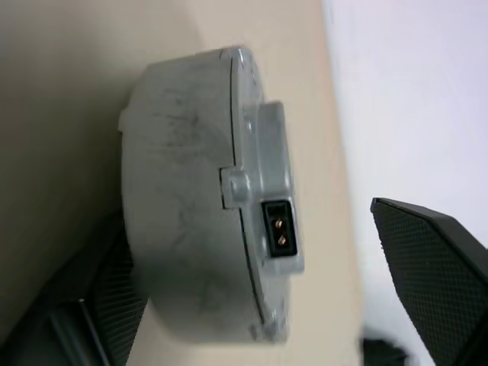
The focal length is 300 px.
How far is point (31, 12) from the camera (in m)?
0.071
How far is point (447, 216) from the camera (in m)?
0.074
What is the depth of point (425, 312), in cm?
7.3
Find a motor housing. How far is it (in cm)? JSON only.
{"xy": [183, 229], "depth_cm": 6.3}
